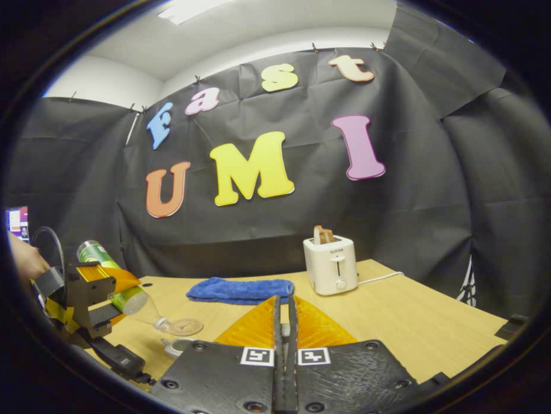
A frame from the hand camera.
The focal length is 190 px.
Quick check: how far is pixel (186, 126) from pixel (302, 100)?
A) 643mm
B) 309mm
A
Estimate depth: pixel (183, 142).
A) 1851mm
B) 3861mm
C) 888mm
C
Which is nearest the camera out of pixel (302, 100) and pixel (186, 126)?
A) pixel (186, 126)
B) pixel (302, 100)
B
